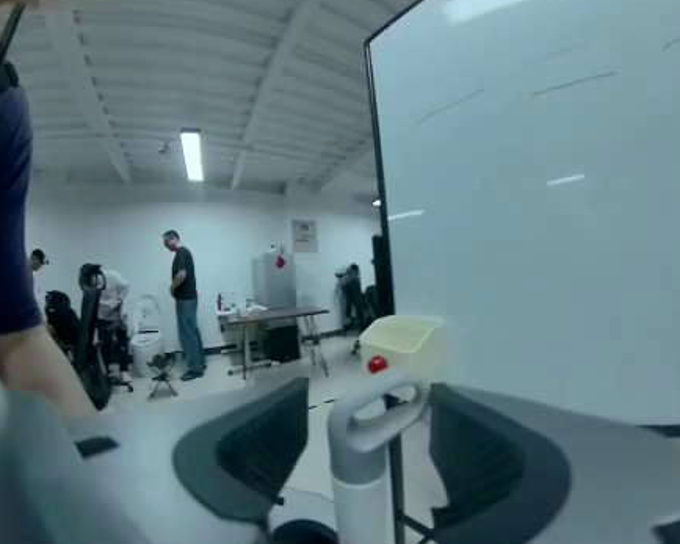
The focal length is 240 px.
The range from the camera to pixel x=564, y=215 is 21 centimeters.
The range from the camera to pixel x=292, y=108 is 228 centimeters.
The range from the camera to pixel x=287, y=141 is 293 centimeters.
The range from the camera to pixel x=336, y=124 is 262 centimeters.
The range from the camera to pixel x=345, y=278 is 316 centimeters.
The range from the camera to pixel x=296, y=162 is 352 centimeters.
